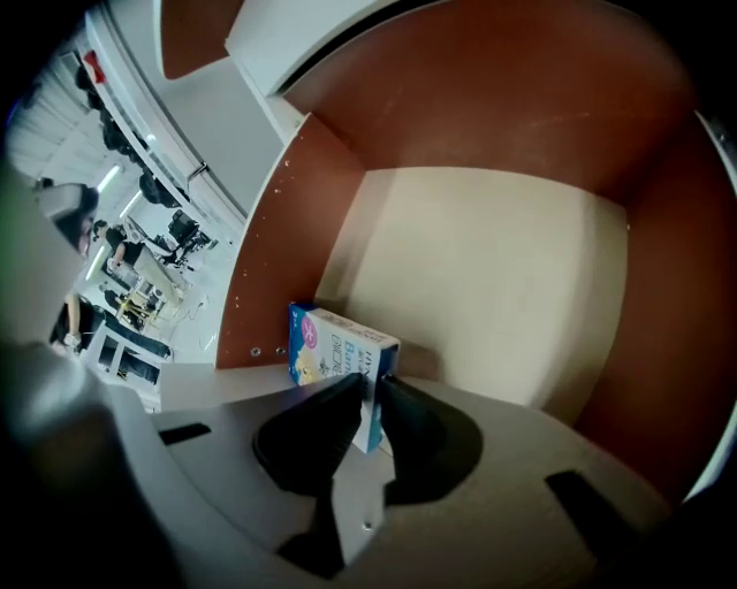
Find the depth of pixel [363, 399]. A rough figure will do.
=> ~4 inches
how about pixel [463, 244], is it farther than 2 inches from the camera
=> yes
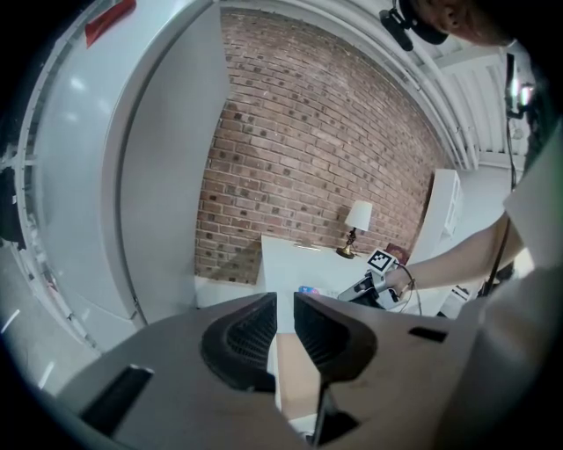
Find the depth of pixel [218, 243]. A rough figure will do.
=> ~30 inches
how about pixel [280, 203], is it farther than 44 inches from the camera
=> no
